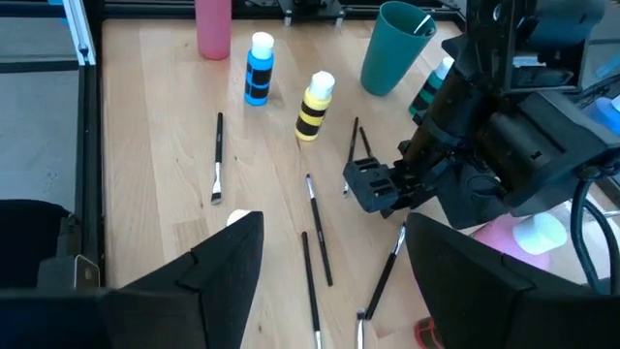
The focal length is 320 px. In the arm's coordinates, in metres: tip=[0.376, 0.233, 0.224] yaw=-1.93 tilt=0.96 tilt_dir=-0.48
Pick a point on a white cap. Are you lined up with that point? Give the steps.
White cap: pixel (539, 233)
Where the gripper would land if lowered straight down: (276, 327)
Error right in the image ≈ 0.178 m
Error up in the image ≈ 0.047 m
Image right, in the arm's axes = (cos(yaw), sin(yaw)) = (cos(-1.93), sin(-1.93)) = (-0.352, -0.936)
Image up, in the arm's axes = (-sin(yaw), cos(yaw)) = (0.936, -0.352)
Move = error right · image right + error up · image up = 0.178 · (-0.352, -0.936) + 0.047 · (0.936, -0.352) = (-0.019, -0.183) m
Target = tip + move = (0.376, 0.233) + (-0.019, -0.183) = (0.357, 0.050) m
Distance to move = √((-0.019)² + (-0.183)²) = 0.184 m
Lined up (within 0.02 m)? 0.184 ≥ 0.02, so no
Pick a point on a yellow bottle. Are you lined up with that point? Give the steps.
Yellow bottle: pixel (317, 96)
Where the gripper would land if lowered straight down: (276, 327)
Error right in the image ≈ 0.026 m
Error up in the image ≈ 0.238 m
Image right, in the arm's axes = (cos(yaw), sin(yaw)) = (cos(-1.93), sin(-1.93)) = (-0.352, -0.936)
Image up, in the arm's axes = (-sin(yaw), cos(yaw)) = (0.936, -0.352)
Move = error right · image right + error up · image up = 0.026 · (-0.352, -0.936) + 0.238 · (0.936, -0.352) = (0.214, -0.108) m
Target = tip + move = (0.376, 0.233) + (0.214, -0.108) = (0.590, 0.125) m
Distance to move = √(0.214² + (-0.108)²) = 0.240 m
Lined up (within 0.02 m)? 0.240 ≥ 0.02, so no
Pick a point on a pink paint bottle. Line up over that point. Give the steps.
Pink paint bottle: pixel (218, 47)
Where the gripper would land if lowered straight down: (276, 327)
Error right in the image ≈ -0.113 m
Error up in the image ≈ 0.374 m
Image right, in the arm's axes = (cos(yaw), sin(yaw)) = (cos(-1.93), sin(-1.93)) = (-0.352, -0.936)
Image up, in the arm's axes = (-sin(yaw), cos(yaw)) = (0.936, -0.352)
Move = error right · image right + error up · image up = -0.113 · (-0.352, -0.936) + 0.374 · (0.936, -0.352) = (0.390, -0.026) m
Target = tip + move = (0.376, 0.233) + (0.390, -0.026) = (0.766, 0.207) m
Distance to move = √(0.390² + (-0.026)²) = 0.391 m
Lined up already (within 0.02 m)? 0.391 ≥ 0.02, so no
